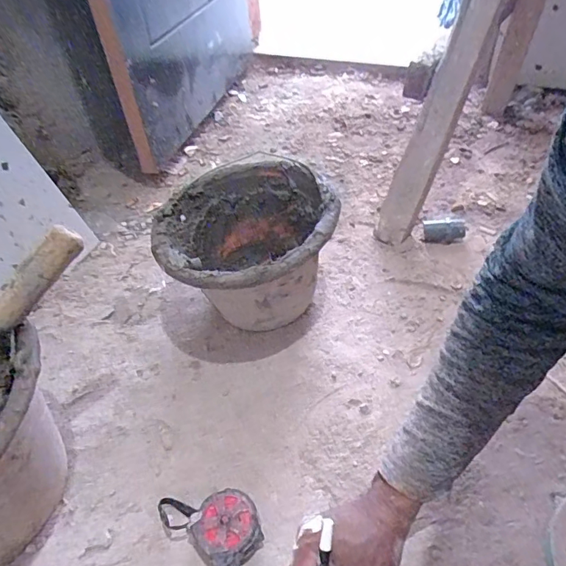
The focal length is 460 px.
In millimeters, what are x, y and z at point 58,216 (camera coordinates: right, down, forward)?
(-398, -119, 824)

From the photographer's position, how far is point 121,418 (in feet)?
1.979

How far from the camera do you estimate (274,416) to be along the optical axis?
0.583 metres

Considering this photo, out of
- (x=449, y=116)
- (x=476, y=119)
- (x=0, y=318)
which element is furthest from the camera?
(x=476, y=119)

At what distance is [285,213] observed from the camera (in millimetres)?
744

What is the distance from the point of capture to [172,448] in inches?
22.40

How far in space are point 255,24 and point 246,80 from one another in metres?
0.385

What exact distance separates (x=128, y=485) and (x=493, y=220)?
2.362 feet

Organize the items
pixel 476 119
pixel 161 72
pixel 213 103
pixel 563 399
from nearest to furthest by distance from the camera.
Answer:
pixel 563 399
pixel 161 72
pixel 476 119
pixel 213 103

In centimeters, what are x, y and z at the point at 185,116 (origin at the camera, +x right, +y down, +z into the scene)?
(-23.9, -40.7, 113.3)

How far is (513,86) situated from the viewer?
1119 mm

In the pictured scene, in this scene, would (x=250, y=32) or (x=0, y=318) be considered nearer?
(x=0, y=318)

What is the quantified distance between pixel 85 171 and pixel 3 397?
2.448 ft

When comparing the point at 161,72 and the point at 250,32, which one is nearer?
the point at 161,72

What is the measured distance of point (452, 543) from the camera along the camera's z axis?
467mm

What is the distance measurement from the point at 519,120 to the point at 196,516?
1.108 m

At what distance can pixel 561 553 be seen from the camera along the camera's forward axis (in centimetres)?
43.6

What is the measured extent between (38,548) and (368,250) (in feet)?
2.015

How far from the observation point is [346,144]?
1104 mm

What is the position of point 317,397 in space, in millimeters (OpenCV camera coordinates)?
(44, 148, 596)

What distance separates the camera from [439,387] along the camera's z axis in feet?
1.372

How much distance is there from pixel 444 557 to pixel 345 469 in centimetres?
12.6

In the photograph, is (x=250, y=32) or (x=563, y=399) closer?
(x=563, y=399)
